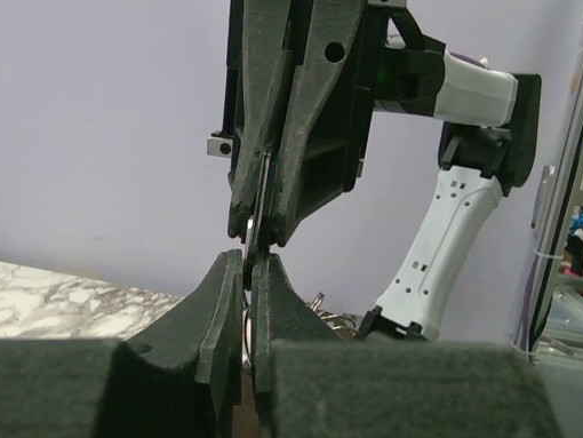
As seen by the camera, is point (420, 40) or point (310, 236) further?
point (310, 236)

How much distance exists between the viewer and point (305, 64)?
0.173m

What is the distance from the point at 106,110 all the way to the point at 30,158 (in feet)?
0.625

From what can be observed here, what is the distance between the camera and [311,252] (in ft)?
2.651

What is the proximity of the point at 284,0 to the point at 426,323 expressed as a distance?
0.384 meters

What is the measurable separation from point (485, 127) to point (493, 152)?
0.098 ft

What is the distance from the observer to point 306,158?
180 millimetres

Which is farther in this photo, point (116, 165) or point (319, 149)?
point (116, 165)

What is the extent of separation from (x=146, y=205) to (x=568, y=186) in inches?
27.89

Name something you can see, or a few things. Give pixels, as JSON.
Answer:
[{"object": "thin metal wire keyring", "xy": [250, 228]}]

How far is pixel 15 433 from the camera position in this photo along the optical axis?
0.097 feet

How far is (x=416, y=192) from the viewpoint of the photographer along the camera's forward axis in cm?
76.2

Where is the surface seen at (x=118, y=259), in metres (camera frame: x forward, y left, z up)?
(0.858, 0.337, -0.078)

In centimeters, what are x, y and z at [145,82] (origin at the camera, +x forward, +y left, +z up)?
(77.5, 25.8, 24.1)

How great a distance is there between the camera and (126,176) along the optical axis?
820mm

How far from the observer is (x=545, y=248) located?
2.367 feet

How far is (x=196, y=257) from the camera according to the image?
2.747 feet

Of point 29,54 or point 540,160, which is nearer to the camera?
point 540,160
